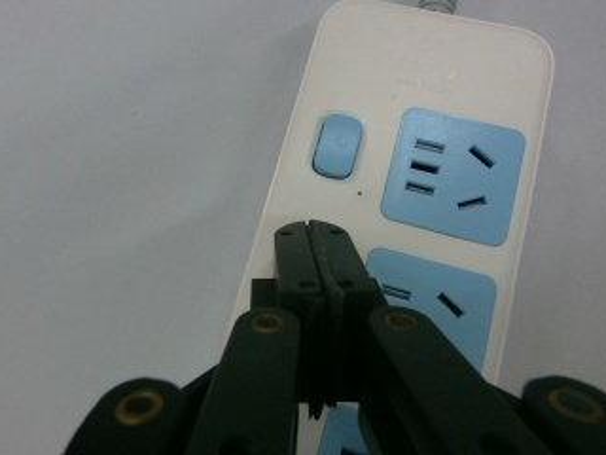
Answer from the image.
Q: At which pixel can you see the power strip, and how far away, in meters? Write "None" for anything that's not in the picture.
A: column 432, row 179, 0.117 metres
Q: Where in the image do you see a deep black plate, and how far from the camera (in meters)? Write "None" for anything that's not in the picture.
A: None
